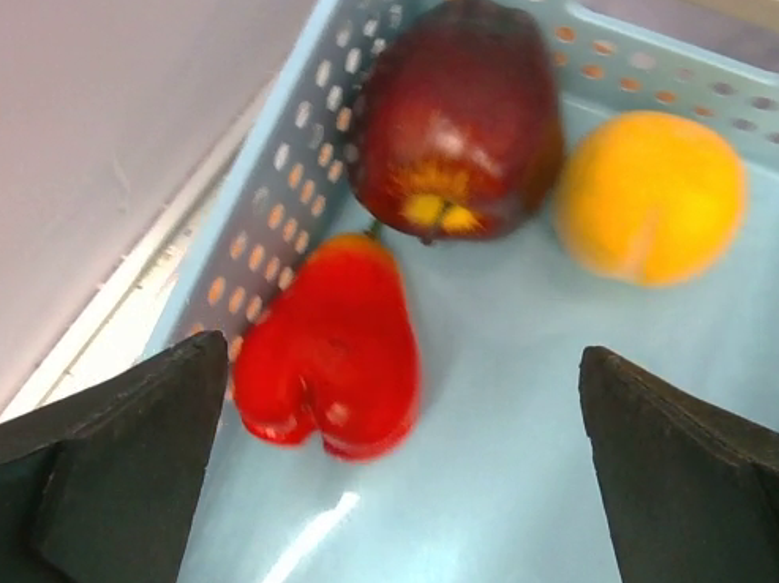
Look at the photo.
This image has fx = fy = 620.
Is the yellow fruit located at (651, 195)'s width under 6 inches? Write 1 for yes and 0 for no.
1
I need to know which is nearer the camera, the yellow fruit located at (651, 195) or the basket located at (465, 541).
The yellow fruit.
